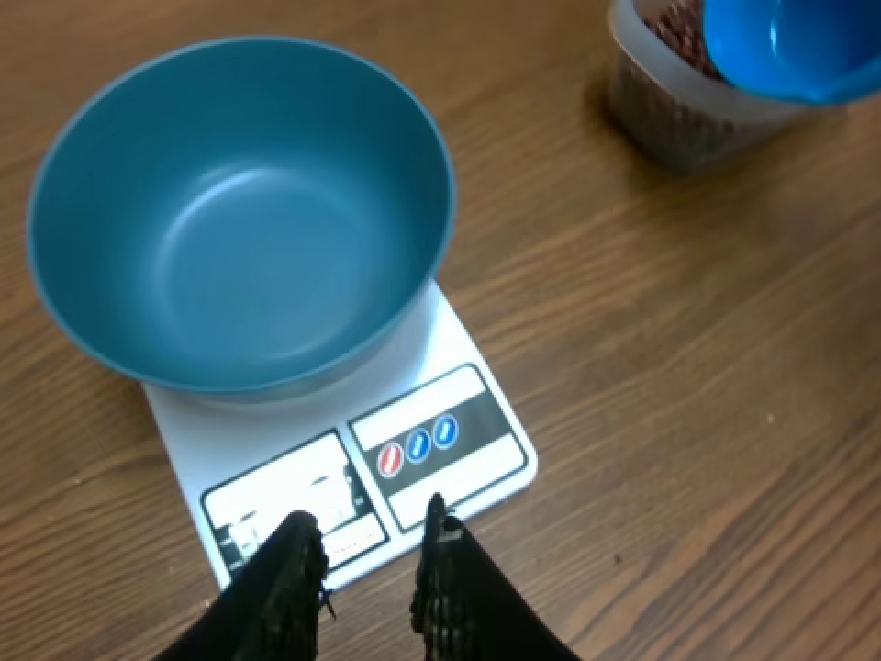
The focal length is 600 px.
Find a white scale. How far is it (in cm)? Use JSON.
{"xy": [344, 452], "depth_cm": 27.2}
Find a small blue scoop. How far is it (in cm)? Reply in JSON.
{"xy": [808, 52], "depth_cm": 25.6}
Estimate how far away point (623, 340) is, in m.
0.316
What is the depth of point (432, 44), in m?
0.412
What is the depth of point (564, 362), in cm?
31.1
